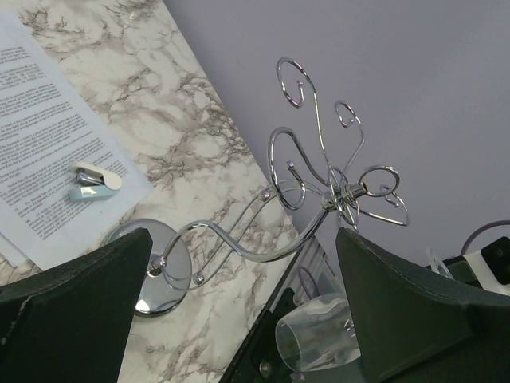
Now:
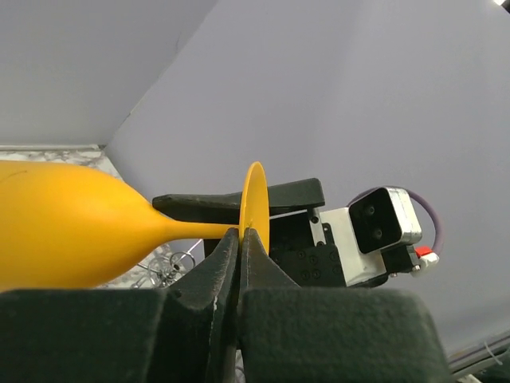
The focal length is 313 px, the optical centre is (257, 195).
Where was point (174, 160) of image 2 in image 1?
[255, 17]
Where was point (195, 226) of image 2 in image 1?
moved
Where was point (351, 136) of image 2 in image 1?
out of view
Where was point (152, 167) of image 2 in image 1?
[222, 23]
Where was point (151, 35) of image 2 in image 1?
out of view
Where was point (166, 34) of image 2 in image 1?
out of view
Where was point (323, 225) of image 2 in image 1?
moved
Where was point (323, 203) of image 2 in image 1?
moved
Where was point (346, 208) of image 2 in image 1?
moved
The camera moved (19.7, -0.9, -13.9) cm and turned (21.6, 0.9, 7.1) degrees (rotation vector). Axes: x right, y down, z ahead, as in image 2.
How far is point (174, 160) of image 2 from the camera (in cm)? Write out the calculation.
In image 1: (255, 17)
Lens distortion: small
With the camera's turn undone = (255, 17) rotated by (-21.6, -0.9, -7.1) degrees = (238, 152)
Disparity in x = 238 - 174 = 64 px
Pixels from centre = 238 - 257 = -19 px
Depth = (focal length * move right - pixels from centre * move ahead) / disparity = (313 * 19.7 - (-19) * (-13.9)) / 64 = (6166.1 - 264.1) / 64 = 5902 / 64 = 92.2 cm
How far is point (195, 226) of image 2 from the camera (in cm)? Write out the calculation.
In image 1: it moved, so can't triangulate
Estimated depth: about 15.8 cm
